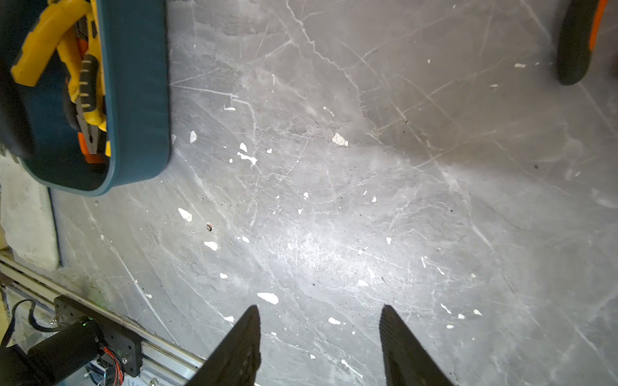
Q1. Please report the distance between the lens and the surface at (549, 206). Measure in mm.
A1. ~158 millimeters

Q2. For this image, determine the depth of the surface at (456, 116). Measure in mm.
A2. ~167 millimeters

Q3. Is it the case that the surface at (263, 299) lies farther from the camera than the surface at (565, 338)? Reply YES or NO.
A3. YES

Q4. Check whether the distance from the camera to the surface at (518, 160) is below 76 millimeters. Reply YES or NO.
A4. NO

